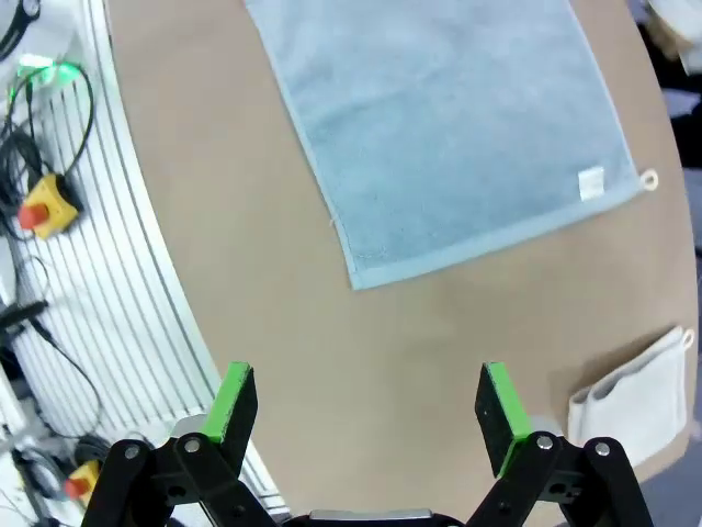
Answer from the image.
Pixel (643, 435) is 1.8 centimeters above the work surface.
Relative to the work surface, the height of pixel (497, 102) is 0.0 centimeters.
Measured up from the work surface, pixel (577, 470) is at 30.8 centimeters.
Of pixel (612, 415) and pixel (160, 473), pixel (160, 473) is higher.
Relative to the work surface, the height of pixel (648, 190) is 0.0 centimeters.
